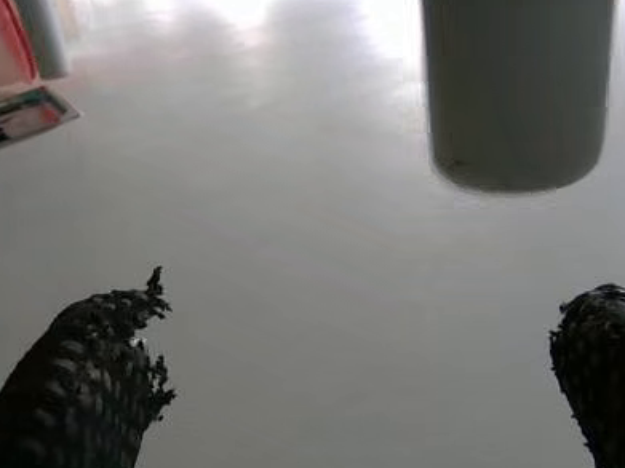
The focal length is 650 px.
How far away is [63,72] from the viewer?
574mm

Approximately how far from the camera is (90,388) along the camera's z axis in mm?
73

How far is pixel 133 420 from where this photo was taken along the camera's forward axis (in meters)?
0.083

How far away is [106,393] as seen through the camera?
7.6cm

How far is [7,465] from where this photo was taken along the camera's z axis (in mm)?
60

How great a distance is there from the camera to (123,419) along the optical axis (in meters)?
0.080

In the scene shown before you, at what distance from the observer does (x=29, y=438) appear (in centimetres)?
6.3
